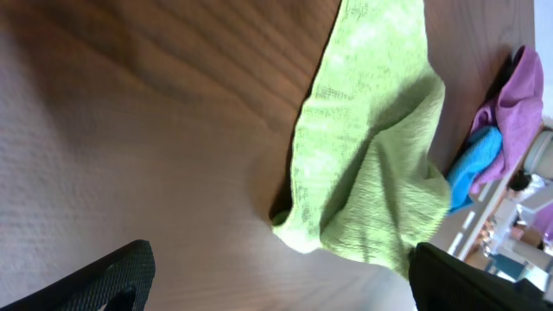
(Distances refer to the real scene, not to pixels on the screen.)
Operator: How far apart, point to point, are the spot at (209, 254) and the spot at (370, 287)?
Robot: Straight line: 42.0 cm.
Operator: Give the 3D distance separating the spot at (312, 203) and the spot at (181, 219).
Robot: Around 11.5 cm.
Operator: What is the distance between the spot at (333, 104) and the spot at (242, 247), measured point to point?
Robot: roughly 14.4 cm
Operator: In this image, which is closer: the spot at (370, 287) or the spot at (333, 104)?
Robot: It's the spot at (333, 104).
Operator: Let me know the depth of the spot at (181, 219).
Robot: I'd estimate 18.9 cm.
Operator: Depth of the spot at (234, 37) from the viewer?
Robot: Somewhere near 16.0 cm.
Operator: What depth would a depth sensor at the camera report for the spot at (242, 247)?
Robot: About 24.2 cm from the camera.
